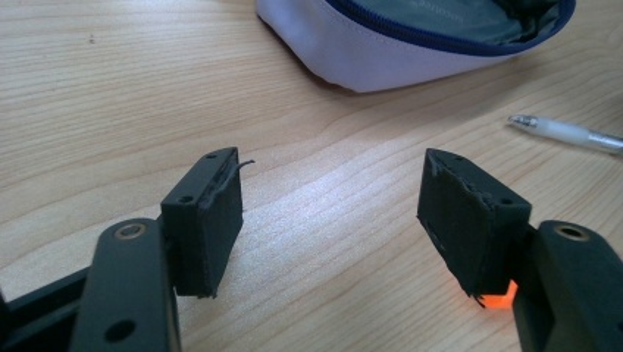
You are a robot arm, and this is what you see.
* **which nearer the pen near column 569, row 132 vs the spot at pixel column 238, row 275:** The spot at pixel column 238, row 275
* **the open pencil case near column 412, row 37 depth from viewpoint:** 14 cm
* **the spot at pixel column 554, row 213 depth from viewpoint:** 17 cm
